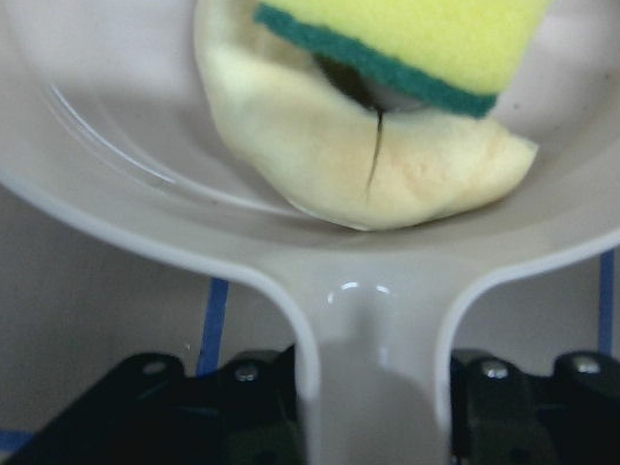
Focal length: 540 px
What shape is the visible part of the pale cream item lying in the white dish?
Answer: Curved, like a crescent
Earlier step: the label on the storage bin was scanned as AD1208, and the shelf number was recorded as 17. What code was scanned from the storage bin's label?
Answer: AD1208
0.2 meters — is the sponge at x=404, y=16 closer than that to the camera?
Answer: yep
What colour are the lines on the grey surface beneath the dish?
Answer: Blue
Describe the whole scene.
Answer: A close-up view shows a white dish with a smooth neck coming towards the camera. In the dish are a pale, cream-coloured item with a dark slit and a two-tone sponge resting on top of it. Black mechanical parts sit on both sides of the neck, above a grey surface marked with lines.
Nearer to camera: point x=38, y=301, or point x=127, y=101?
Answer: Point x=127, y=101 is nearer.
